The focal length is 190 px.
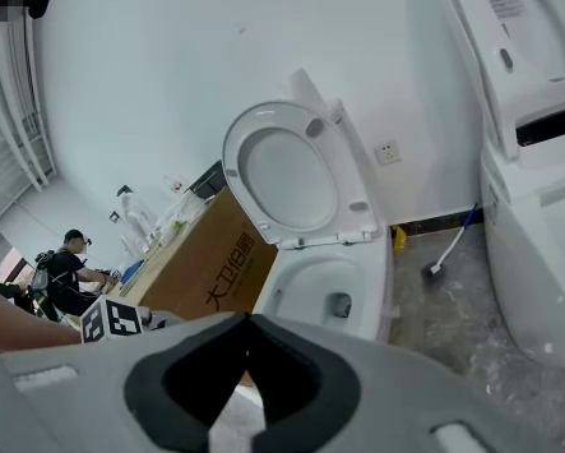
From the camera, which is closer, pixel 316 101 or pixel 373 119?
pixel 316 101

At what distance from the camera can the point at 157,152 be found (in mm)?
948

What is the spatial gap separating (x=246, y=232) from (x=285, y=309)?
14.55 inches

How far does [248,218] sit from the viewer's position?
33.51 inches

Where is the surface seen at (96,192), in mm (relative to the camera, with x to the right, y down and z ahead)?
(-2379, -439, 1755)

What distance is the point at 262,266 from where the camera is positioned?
87.7cm

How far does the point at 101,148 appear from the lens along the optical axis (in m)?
1.08

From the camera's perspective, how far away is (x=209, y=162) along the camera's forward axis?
908mm

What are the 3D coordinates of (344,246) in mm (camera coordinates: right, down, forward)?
(177, 57, 546)

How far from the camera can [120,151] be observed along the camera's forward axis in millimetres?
1035

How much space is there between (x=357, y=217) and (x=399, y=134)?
0.37 meters

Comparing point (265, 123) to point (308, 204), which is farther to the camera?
point (308, 204)

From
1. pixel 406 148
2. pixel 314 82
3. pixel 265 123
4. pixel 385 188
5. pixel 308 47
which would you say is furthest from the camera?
pixel 385 188

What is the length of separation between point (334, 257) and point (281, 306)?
0.24 metres

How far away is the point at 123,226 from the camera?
219.4 cm

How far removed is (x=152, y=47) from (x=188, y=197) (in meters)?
0.68

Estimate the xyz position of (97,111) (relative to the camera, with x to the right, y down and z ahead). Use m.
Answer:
(-1.214, -0.791, 0.802)

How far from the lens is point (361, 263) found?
0.48 metres

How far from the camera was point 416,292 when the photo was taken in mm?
687

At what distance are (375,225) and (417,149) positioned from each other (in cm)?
38.4

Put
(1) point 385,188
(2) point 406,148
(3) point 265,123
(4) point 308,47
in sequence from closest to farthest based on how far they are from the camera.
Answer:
(3) point 265,123 < (4) point 308,47 < (2) point 406,148 < (1) point 385,188

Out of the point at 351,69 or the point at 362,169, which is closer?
the point at 362,169

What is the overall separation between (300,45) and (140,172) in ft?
4.32
